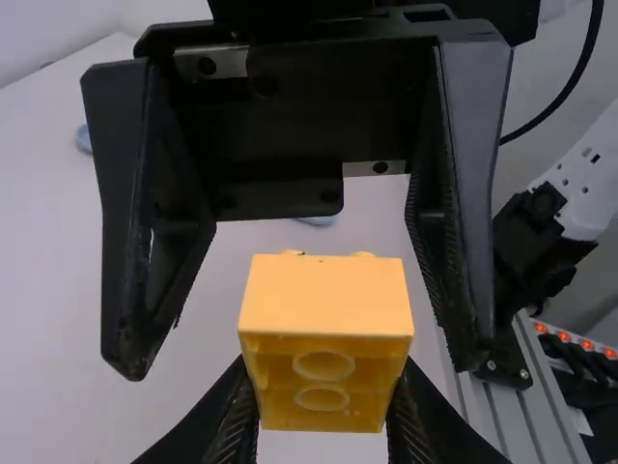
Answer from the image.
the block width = 3.0 cm
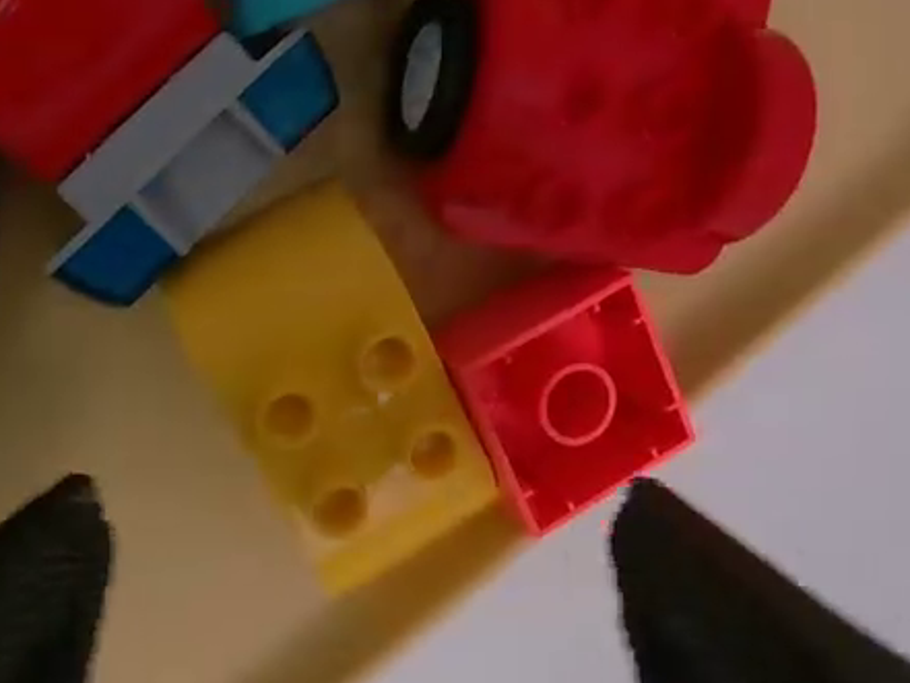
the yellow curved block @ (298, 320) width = 3.1 cm
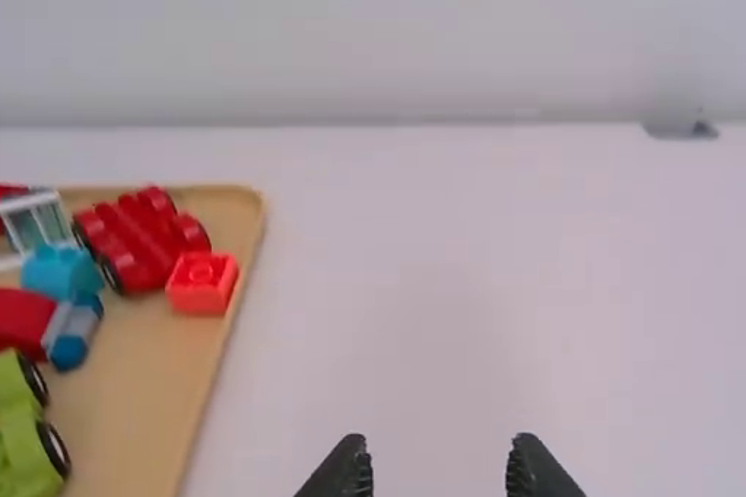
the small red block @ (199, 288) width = 3.7 cm
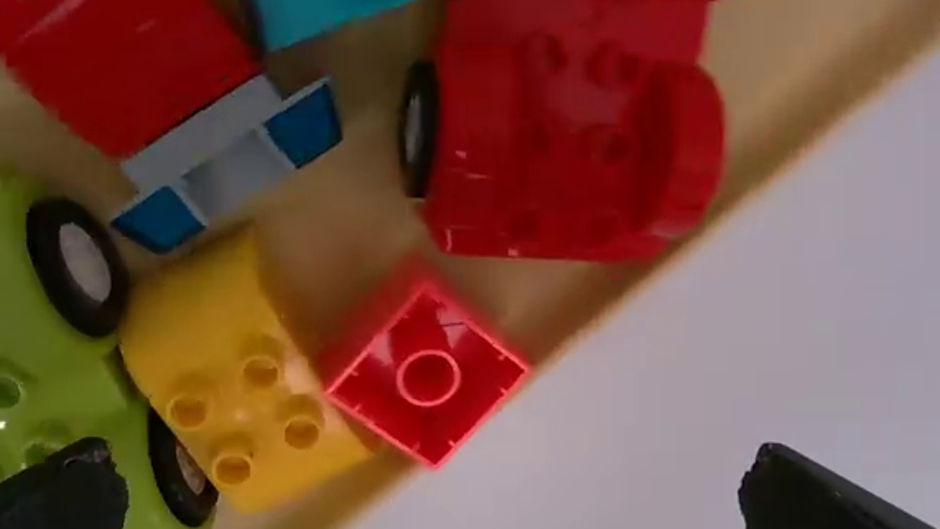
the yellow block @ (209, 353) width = 3.0 cm
